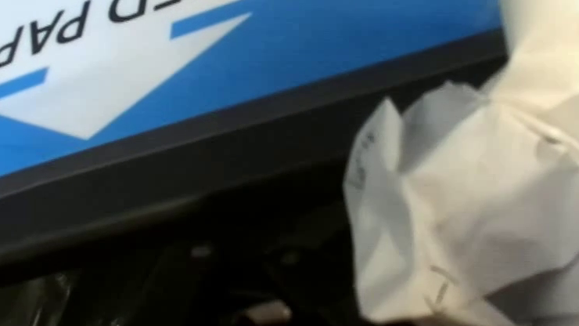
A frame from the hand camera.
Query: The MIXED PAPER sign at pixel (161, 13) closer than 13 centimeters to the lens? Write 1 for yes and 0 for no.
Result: 0
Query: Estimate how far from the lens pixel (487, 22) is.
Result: The depth is 12.6 centimeters.
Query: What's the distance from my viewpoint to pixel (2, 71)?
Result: Around 20.0 centimeters.
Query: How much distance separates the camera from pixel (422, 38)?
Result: 13.2 centimeters from the camera.
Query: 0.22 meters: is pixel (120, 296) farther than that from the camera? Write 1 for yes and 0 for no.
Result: 1
